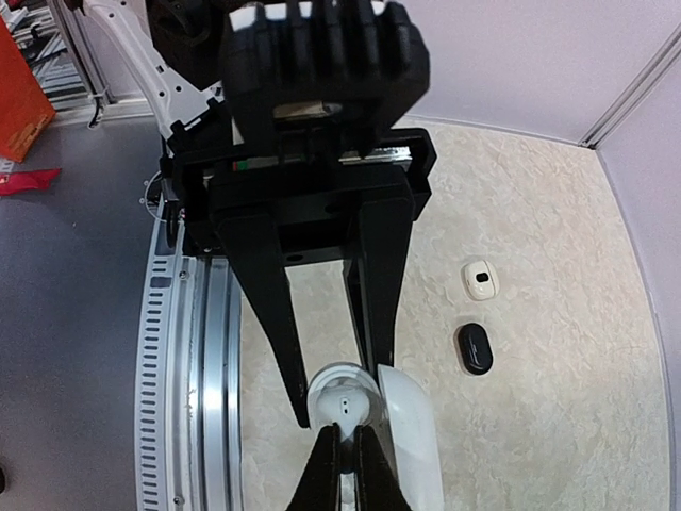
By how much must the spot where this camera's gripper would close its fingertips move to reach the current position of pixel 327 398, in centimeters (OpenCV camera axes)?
(-0.5, -1.1, 0.5)

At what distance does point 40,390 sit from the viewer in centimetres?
33.4

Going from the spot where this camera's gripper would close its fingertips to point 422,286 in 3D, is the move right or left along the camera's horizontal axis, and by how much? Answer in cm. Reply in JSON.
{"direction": "right", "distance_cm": 10.4}

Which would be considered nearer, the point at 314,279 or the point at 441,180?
the point at 314,279

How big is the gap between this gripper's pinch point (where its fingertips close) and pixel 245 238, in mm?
70

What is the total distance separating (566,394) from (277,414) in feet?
1.305

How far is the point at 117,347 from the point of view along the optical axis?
0.377m

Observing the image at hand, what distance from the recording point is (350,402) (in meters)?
0.096

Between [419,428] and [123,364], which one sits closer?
[419,428]

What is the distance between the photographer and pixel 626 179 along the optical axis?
599 mm

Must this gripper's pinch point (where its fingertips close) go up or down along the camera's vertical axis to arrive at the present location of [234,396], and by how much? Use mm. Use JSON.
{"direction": "down", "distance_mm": 109}

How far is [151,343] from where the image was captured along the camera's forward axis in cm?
38.7

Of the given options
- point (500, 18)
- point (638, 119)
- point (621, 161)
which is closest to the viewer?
point (500, 18)

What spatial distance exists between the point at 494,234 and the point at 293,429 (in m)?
0.388

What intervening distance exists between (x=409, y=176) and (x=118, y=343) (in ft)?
1.337

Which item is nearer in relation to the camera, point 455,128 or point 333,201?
point 333,201

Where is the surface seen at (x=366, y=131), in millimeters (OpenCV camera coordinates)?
(6, -28, 80)

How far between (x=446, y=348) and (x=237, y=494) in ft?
1.004

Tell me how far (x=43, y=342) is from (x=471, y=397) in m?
0.566

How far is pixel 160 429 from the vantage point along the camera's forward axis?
0.348 meters

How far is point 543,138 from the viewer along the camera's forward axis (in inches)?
25.71

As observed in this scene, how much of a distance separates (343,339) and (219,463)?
20.7 cm

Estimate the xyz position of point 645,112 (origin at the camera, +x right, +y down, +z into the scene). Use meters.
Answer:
(0.618, -0.288, 0.520)

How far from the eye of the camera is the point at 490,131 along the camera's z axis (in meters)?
0.606

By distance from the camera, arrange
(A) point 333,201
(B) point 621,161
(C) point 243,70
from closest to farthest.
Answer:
1. (C) point 243,70
2. (A) point 333,201
3. (B) point 621,161

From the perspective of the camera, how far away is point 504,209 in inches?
21.11

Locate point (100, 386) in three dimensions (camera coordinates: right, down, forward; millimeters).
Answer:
(-294, 162, 354)
